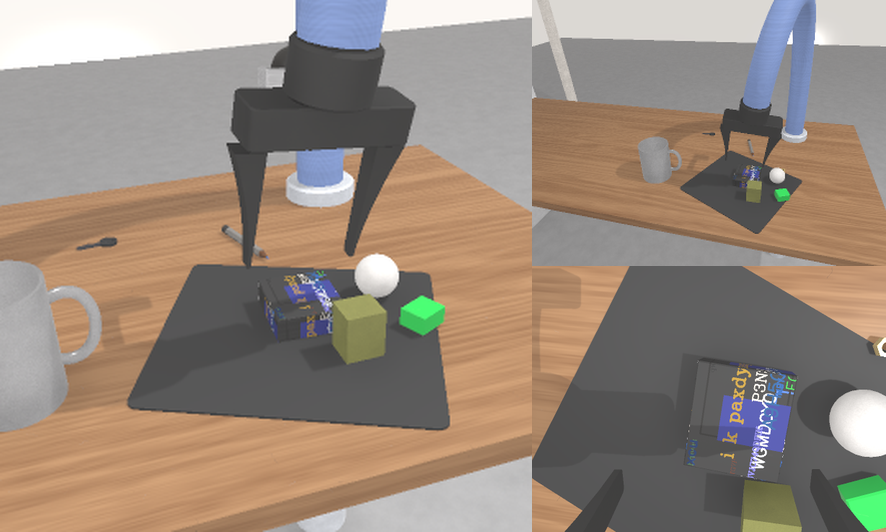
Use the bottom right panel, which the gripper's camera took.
How far am I from the ball @ 866,423, measured at the fingertips (cm)? -> Roughly 9.2 cm.
what's the side-to-side gap from the fingers to the box @ 739,419
(Unit: cm) -> Roughly 1.5 cm right for the box @ 739,419.
How much more must the gripper move forward for its fingers to be level with the box @ 739,419 (cm)? -> The box @ 739,419: 4.6 cm.
